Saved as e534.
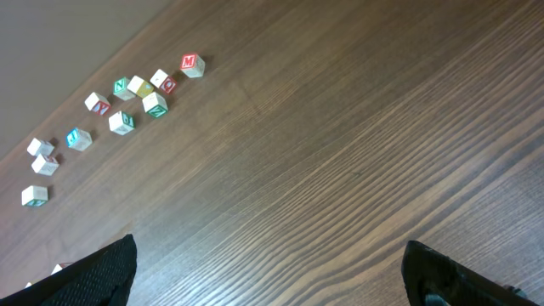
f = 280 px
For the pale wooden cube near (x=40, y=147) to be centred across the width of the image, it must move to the right.
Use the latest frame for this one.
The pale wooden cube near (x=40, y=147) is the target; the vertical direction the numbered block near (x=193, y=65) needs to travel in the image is down.
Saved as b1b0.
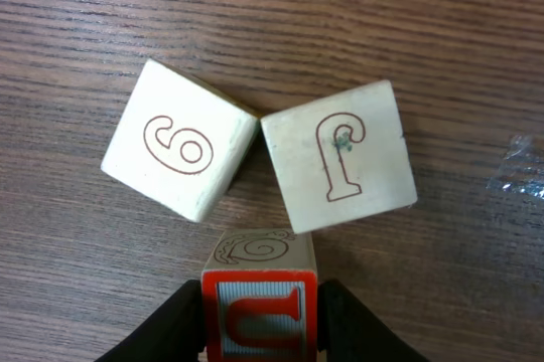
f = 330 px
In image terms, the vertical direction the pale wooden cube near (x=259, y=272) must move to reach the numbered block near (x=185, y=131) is up.
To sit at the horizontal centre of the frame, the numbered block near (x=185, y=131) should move right.
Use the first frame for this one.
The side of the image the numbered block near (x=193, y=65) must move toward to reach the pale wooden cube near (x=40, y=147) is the left.
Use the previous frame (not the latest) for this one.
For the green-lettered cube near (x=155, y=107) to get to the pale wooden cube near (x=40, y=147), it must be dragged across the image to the left.
